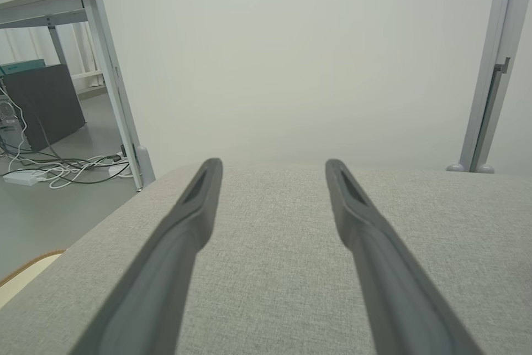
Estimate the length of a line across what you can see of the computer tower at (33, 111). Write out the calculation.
True span ≈ 46.3 cm
Opposite edges: (20, 71), (46, 147)
Span in pixels = √((46 - 20)² + (147 - 71)²) = 80 px
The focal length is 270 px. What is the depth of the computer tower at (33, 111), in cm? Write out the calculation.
Depth = focal length · true span / span in pixels = 270 · 46.3 / 80 = 156.3 cm
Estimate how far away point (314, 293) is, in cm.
23.4
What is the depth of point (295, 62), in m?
0.699
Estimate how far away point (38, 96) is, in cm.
157.9
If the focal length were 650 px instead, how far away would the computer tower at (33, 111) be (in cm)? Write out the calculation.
Depth = focal length · true span / span in pixels = 650 · 46.3 / 80 = 376.2 cm
